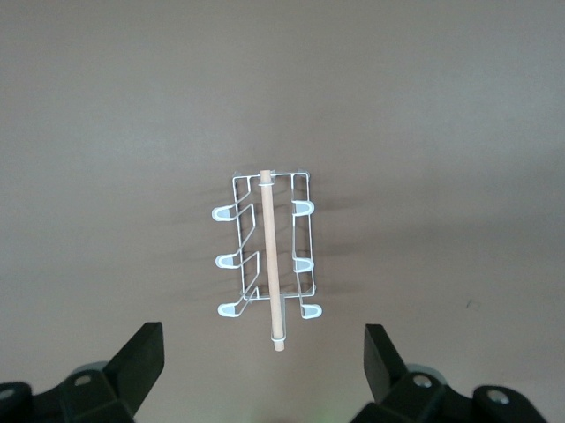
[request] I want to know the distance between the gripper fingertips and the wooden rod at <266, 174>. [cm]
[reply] 28.9cm.
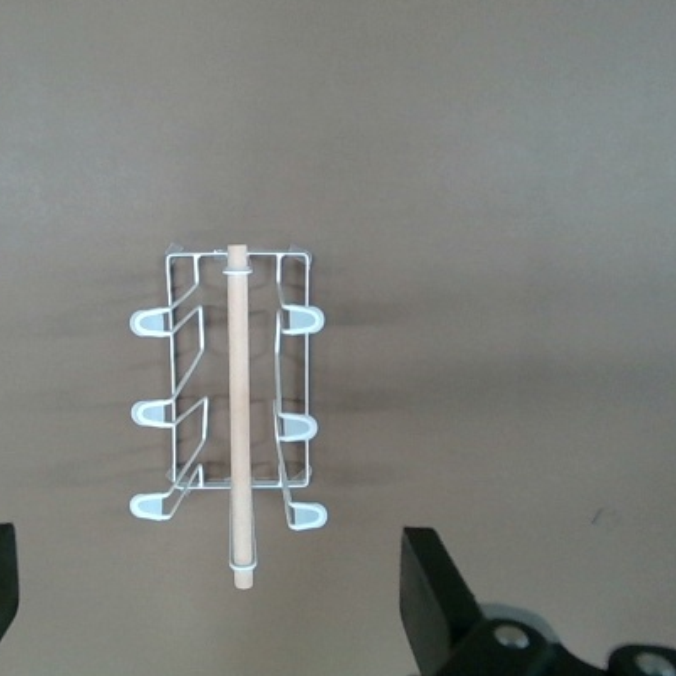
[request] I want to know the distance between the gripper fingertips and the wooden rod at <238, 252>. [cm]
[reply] 29.2cm.
